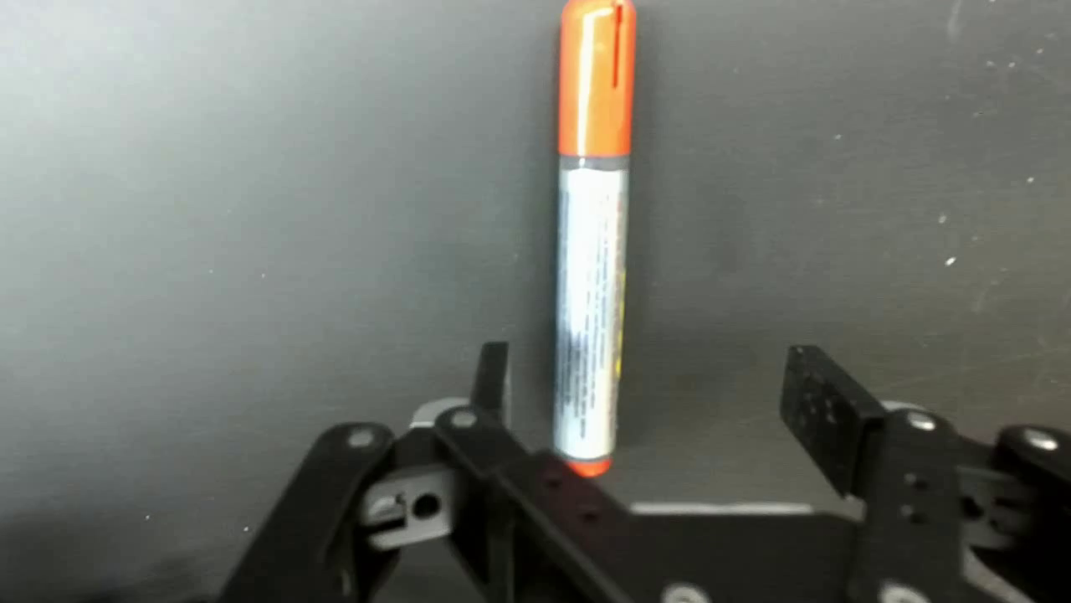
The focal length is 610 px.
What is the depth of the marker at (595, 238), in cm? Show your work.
Actual size ≈ 1.8 cm
Endpoints: (557, 237), (626, 239)
Apparent size = sqrt((626 - 557)^2 + (239 - 237)^2) = 69 px
Distance = focal length * actual size / apparent size = 610 * 1.8 / 69 = 15.9 cm
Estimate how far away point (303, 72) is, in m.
0.16
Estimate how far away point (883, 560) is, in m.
0.08
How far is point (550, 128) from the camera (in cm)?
16.5
